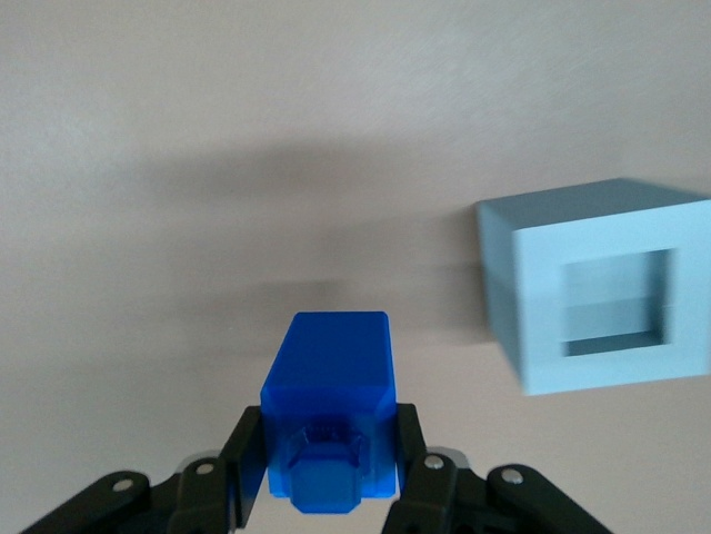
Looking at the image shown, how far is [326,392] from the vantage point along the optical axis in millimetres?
141

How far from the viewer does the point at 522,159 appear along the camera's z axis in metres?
0.258

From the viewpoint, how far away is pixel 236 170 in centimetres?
26.7

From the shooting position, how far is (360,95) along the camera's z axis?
0.822 feet

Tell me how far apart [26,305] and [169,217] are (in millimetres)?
129

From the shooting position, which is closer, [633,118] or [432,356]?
[633,118]

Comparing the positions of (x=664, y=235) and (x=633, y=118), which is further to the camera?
(x=633, y=118)

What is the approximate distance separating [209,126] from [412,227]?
140mm

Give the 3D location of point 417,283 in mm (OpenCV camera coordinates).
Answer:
(38, 10, 285)

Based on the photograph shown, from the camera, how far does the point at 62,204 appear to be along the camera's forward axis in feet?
0.908

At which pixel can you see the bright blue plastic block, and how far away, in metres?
(331,418), 0.143 metres

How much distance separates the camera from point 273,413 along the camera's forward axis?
0.142 metres

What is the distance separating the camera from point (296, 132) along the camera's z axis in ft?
0.849

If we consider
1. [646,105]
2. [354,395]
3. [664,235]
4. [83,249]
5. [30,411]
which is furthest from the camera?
[30,411]

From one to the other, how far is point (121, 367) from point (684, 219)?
0.358 metres

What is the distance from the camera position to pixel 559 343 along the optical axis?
21.0 cm

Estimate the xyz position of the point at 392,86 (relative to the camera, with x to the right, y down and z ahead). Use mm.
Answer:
(19, -106, 248)

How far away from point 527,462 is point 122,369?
0.312 metres
